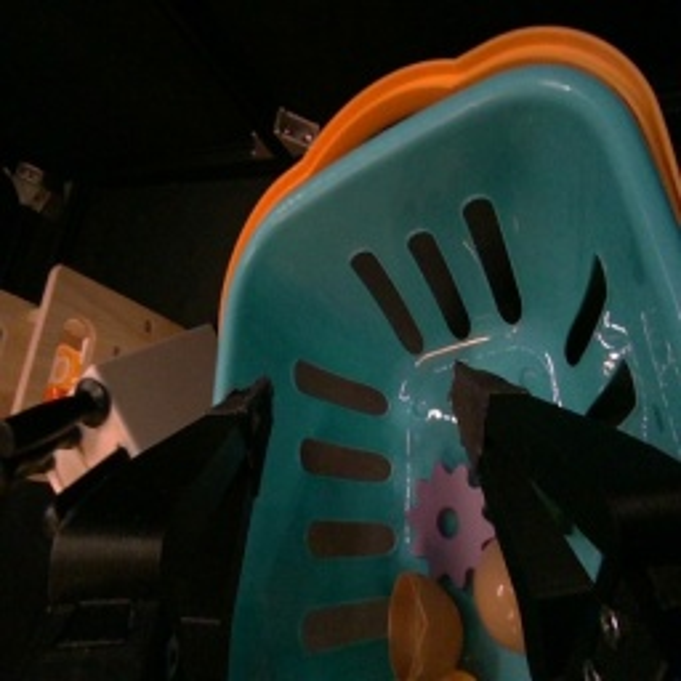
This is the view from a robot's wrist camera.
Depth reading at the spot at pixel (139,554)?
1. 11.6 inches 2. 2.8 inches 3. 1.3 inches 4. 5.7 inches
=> 2
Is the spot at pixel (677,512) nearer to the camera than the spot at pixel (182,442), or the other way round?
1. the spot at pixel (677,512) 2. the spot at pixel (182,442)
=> 1
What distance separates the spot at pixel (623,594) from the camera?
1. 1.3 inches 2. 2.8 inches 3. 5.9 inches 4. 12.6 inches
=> 2
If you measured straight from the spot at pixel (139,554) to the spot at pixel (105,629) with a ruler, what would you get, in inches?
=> 0.4 inches
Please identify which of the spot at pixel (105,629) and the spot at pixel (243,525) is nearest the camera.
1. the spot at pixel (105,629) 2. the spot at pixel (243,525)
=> 1
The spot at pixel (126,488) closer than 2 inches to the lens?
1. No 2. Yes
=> 1
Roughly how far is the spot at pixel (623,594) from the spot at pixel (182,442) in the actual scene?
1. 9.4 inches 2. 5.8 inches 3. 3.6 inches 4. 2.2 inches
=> 3
